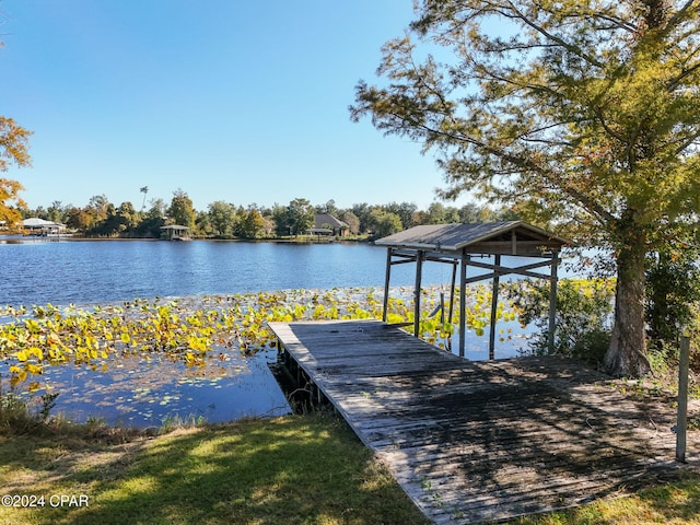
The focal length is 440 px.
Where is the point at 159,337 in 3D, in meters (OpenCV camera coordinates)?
(-5.05, 1.98, 11.58)

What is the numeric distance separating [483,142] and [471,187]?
0.89 metres

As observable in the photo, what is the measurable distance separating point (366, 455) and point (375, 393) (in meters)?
1.79

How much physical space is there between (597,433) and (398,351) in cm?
408

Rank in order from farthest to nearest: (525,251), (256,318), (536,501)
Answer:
(256,318), (525,251), (536,501)

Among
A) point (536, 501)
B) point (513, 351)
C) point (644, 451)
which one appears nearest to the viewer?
point (536, 501)

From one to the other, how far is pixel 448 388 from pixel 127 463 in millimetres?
4118

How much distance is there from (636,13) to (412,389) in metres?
6.42

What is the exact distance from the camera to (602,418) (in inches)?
205

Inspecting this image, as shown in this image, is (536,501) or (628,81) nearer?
(536,501)

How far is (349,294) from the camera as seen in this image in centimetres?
1964

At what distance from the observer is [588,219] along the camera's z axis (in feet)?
23.0

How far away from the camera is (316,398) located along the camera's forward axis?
298 inches

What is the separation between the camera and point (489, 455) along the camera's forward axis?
14.0 feet

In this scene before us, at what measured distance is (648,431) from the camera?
482 cm

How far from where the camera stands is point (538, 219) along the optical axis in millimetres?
6613

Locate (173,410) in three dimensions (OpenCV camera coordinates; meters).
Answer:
(-3.07, 2.57, 7.59)

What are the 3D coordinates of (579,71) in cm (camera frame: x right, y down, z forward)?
(301, -251, 574)

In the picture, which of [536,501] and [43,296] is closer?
[536,501]

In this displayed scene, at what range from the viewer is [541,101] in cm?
713

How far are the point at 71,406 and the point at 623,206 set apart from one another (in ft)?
31.7

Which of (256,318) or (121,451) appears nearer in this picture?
(121,451)

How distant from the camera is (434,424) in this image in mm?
4992
